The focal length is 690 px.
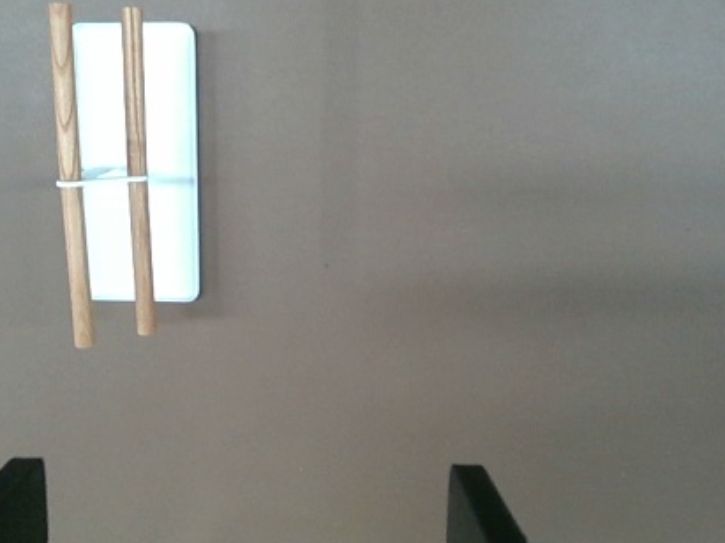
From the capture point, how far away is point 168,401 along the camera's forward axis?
0.63 m

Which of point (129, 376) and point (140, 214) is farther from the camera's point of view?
point (129, 376)

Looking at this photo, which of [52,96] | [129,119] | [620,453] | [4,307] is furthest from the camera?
[620,453]

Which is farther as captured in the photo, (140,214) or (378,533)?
(378,533)

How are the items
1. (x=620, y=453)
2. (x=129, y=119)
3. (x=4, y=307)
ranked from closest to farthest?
(x=129, y=119) < (x=4, y=307) < (x=620, y=453)

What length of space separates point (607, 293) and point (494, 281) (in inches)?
3.93

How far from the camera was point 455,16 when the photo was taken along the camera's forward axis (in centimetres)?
56.5

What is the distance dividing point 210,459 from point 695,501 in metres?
0.46

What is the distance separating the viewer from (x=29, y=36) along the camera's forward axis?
548 millimetres

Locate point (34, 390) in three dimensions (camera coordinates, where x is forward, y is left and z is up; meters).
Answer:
(0.621, 0.310, -0.113)

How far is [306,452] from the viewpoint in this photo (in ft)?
2.13

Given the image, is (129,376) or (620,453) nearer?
(129,376)

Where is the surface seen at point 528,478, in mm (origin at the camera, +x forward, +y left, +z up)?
(666, -153, -194)

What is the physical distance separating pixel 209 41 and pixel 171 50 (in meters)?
0.03

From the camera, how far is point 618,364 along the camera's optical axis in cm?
64.3

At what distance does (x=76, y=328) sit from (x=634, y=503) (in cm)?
53.0

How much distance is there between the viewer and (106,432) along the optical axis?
2.082 feet

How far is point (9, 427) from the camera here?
629 mm

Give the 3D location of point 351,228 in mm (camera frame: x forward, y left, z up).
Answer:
(602, 10, 38)

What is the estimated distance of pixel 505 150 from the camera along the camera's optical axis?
1.945 feet

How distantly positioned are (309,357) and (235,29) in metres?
0.29

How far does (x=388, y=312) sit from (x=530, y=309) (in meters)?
0.12

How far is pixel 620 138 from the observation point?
596 mm
